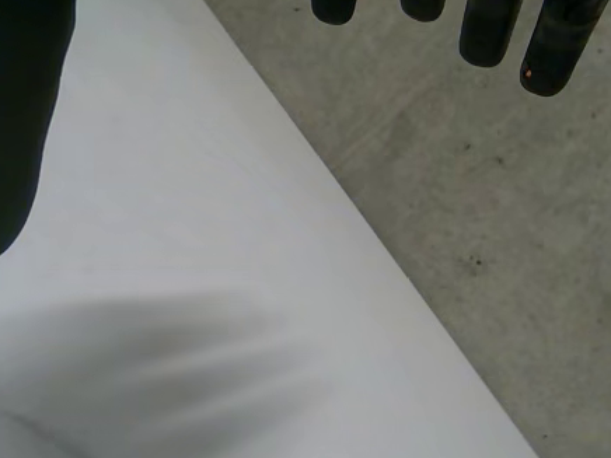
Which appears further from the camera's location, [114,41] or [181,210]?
[114,41]

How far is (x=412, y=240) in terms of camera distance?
66.4 cm

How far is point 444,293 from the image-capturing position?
2.107 feet

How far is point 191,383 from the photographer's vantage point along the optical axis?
0.865ft

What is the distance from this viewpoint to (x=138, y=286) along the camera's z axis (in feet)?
0.923

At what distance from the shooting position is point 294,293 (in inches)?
15.89

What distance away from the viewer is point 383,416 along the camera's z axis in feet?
1.243

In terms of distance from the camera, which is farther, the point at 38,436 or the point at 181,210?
the point at 181,210

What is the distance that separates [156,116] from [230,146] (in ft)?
0.294

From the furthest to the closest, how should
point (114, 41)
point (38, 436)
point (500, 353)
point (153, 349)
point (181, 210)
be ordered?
point (500, 353) > point (114, 41) > point (181, 210) > point (153, 349) > point (38, 436)

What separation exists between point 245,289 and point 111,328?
117 mm

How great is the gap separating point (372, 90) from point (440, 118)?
3.90 inches

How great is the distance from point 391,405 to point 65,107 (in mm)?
299

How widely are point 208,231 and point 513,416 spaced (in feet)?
1.387

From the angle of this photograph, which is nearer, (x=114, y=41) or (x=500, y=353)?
(x=114, y=41)

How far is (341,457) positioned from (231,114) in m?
0.368

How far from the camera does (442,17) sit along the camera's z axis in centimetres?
65.8

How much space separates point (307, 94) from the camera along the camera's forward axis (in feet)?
2.440

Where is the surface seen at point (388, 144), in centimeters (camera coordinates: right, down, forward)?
(10.4, -10.5, 68.4)

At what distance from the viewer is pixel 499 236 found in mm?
615

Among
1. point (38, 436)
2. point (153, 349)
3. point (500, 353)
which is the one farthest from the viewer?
point (500, 353)

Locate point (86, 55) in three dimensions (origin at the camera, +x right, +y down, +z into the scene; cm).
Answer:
(-16.3, -13.0, 40.9)

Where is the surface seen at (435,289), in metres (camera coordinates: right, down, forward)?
(0.152, 0.070, 0.648)
